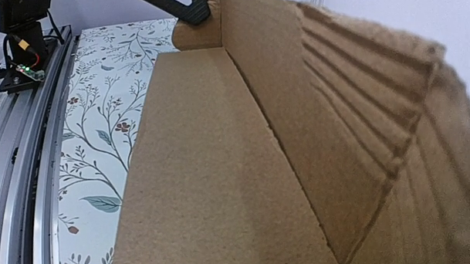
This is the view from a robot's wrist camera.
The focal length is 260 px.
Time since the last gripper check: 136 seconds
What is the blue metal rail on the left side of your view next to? The rail is silver, not blue; it's beside the patterned surface.
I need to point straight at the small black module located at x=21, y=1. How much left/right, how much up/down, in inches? left by 11.3 in and up by 5.0 in
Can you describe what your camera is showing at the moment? A brown cardboard piece with folded, creased sides fills much of the view, resting over a pale surface with a floral and leaf pattern. Along the left edge there is a silver metal rail with some dark hardware and wiring near the top. A black object reaches in at the top, close to the cardboard.
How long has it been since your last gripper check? It has been 136 seconds since my last gripper check.
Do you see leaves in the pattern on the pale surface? Yes, there are leaves.
